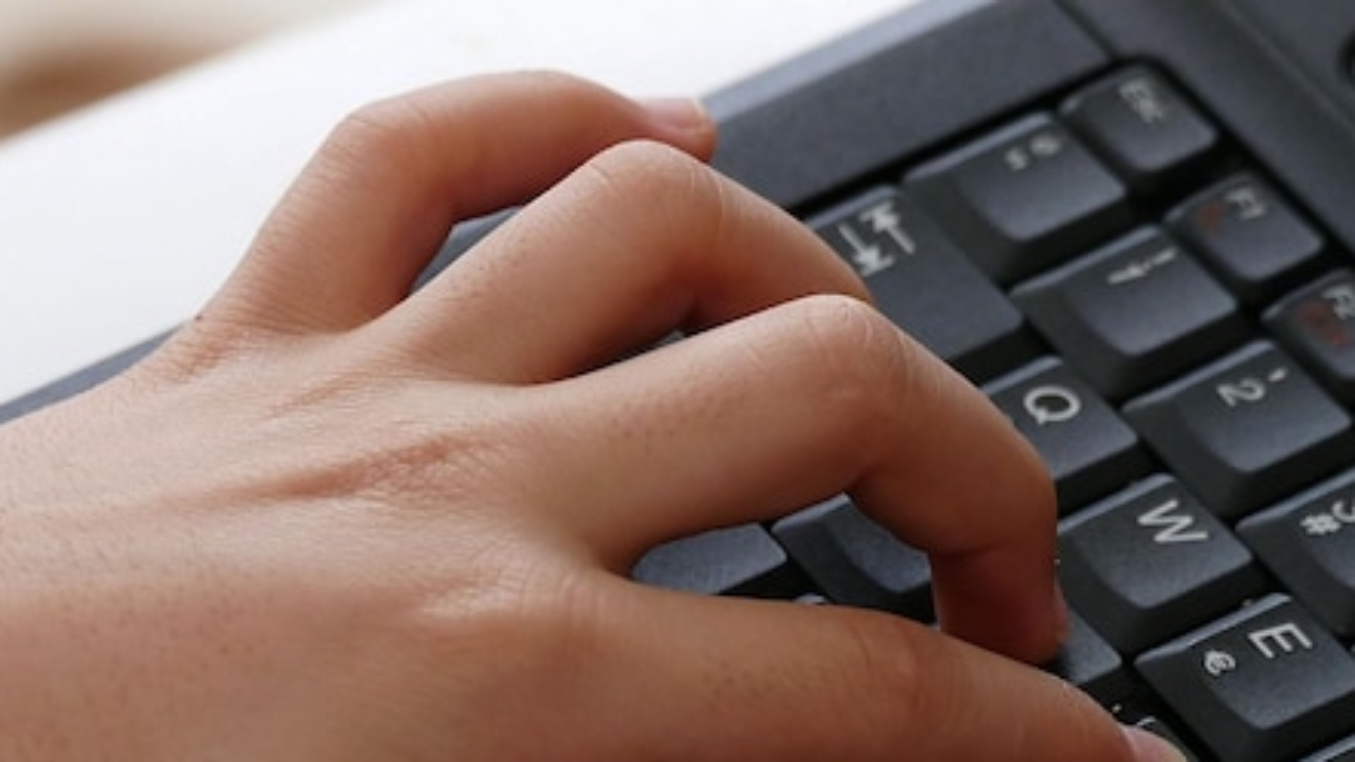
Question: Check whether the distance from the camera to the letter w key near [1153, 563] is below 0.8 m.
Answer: yes

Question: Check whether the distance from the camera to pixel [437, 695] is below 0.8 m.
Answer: yes

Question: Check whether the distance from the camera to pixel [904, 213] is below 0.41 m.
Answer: no

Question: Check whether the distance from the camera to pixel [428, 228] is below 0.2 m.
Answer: no

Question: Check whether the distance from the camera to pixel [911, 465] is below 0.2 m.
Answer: no

